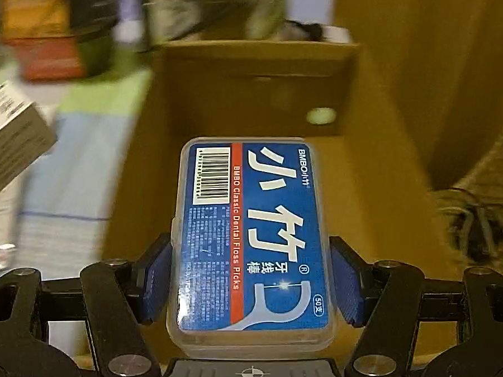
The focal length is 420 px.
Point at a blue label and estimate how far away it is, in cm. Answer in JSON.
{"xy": [251, 271], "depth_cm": 12.0}
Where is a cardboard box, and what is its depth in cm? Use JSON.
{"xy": [219, 87], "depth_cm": 45.6}
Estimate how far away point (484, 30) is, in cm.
73.5
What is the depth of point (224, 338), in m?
0.109
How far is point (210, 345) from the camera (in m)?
0.109
